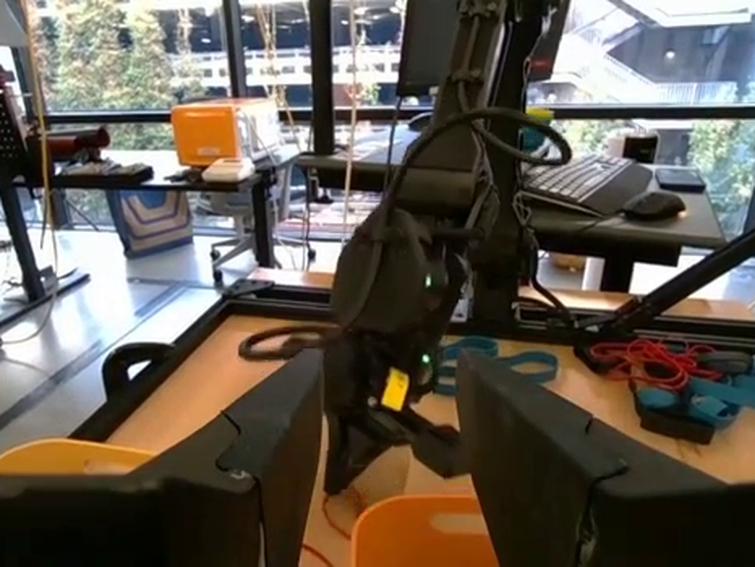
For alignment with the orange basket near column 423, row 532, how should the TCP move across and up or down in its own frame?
4 cm to the right, 21 cm down

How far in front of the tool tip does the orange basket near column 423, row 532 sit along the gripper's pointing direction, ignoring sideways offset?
around 16 cm

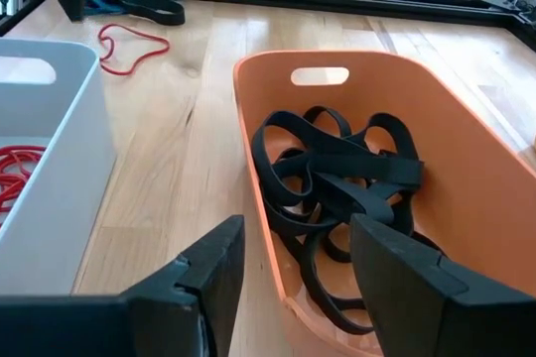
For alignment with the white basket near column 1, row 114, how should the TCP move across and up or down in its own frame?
21 cm to the left, 2 cm up

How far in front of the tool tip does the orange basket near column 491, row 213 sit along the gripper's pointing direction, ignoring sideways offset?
around 8 cm

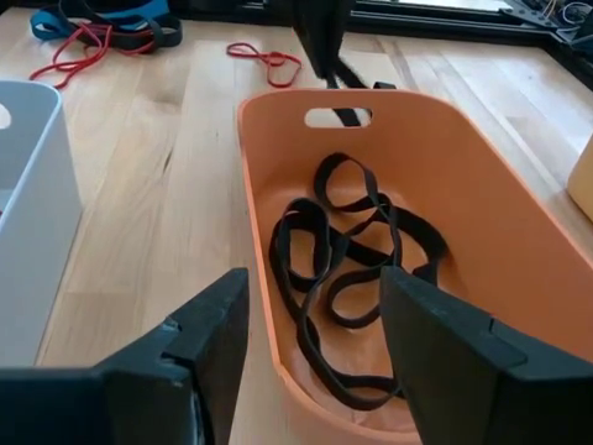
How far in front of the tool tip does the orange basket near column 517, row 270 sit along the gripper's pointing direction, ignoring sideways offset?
around 9 cm

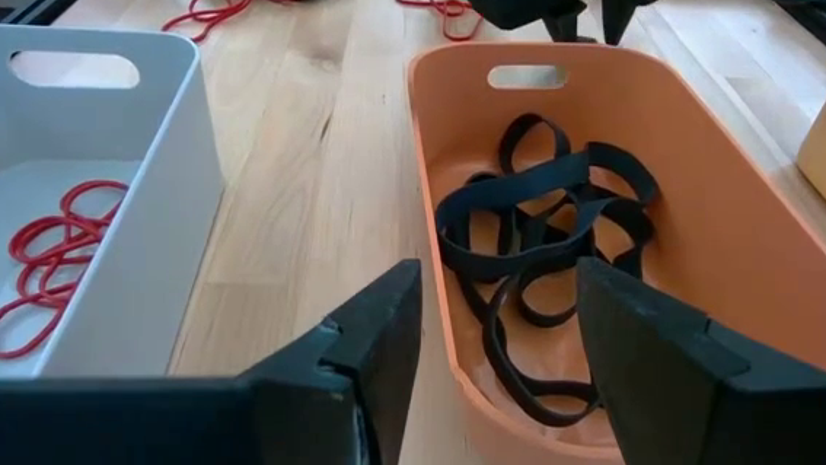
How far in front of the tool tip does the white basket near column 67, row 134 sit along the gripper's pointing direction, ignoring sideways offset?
around 16 cm

